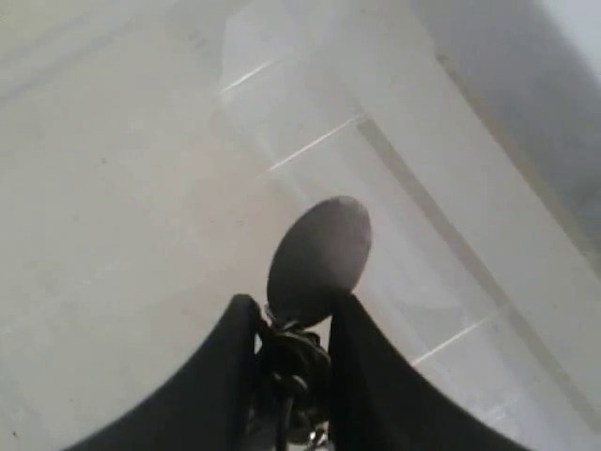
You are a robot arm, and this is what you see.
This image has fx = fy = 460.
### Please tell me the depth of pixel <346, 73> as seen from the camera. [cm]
29.8

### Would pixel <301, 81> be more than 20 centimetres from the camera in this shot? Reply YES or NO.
YES

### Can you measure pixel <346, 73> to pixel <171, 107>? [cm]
11.1

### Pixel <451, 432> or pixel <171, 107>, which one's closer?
pixel <451, 432>

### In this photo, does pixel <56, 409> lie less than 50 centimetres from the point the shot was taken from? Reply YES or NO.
YES

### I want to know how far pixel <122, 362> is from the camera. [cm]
25.5

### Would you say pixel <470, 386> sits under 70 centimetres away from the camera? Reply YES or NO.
YES

